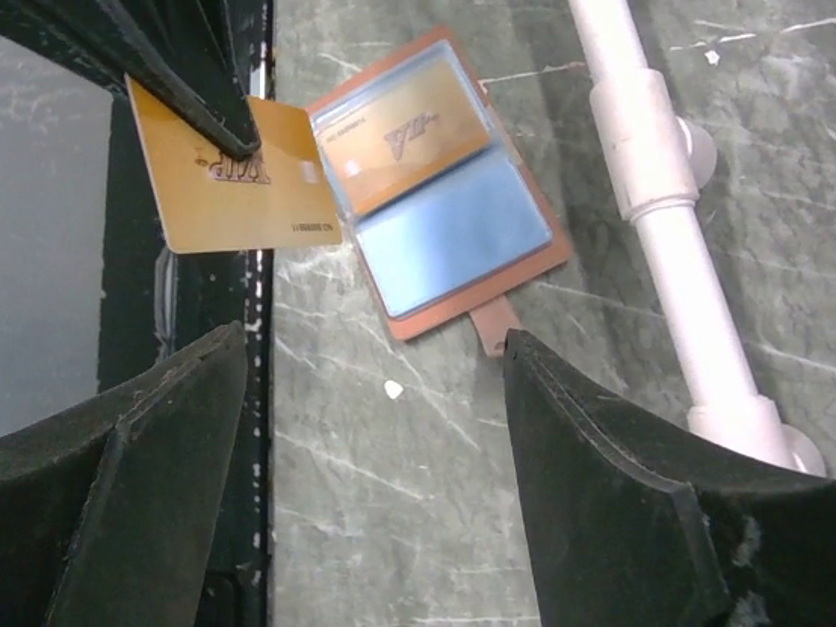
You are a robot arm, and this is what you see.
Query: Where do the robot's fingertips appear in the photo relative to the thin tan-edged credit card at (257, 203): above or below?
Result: Below
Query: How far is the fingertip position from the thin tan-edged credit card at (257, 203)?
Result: Around 7.9 centimeters
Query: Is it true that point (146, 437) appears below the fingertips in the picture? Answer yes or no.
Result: Yes
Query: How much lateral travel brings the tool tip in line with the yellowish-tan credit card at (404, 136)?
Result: 1.0 centimeters right
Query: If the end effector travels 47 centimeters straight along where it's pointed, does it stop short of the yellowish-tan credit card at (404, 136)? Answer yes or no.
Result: No
